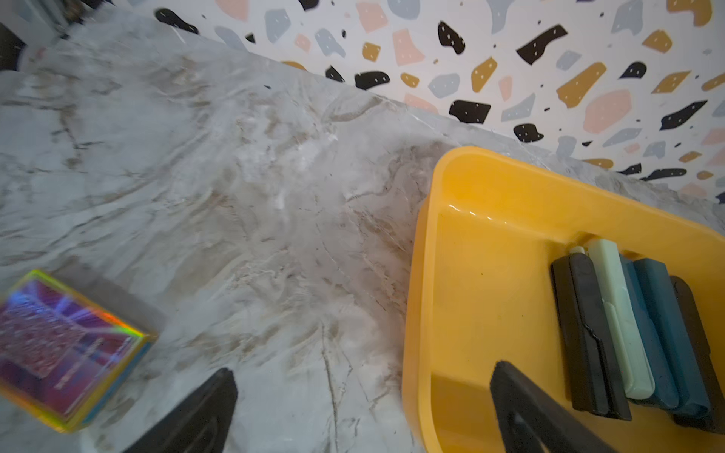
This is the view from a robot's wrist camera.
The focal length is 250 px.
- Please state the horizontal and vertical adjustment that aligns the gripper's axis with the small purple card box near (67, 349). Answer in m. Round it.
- 0.19 metres left and 0.05 metres down
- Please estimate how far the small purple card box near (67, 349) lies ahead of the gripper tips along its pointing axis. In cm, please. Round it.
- 5 centimetres
